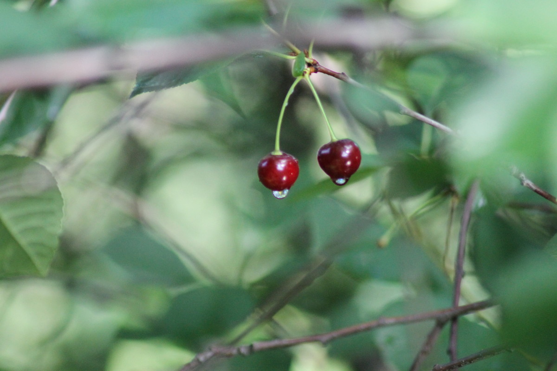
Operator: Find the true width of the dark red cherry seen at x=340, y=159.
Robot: 17 millimetres
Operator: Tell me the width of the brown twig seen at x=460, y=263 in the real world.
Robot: 3 millimetres
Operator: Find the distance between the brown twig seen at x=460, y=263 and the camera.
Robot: 304 millimetres
